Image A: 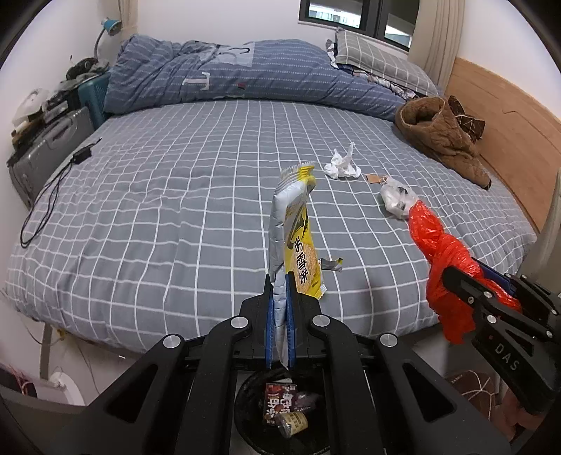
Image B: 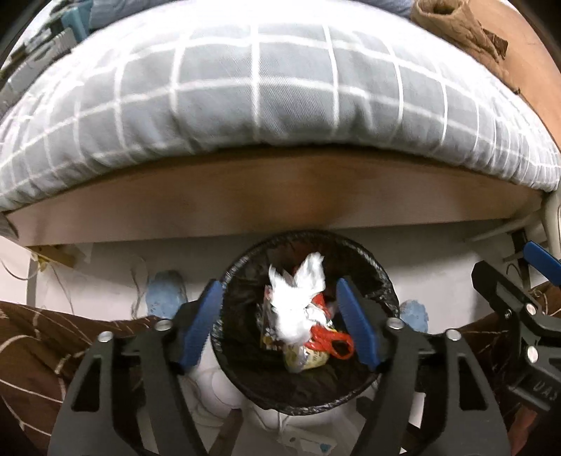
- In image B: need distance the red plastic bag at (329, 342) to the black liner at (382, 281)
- 14.4 centimetres
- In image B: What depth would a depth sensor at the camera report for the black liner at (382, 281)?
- 29.8 centimetres
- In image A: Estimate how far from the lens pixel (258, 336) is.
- 7.1 centimetres
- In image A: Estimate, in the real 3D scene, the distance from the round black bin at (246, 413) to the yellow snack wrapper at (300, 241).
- 50.0 centimetres
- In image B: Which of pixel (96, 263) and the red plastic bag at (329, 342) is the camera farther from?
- Pixel (96, 263)
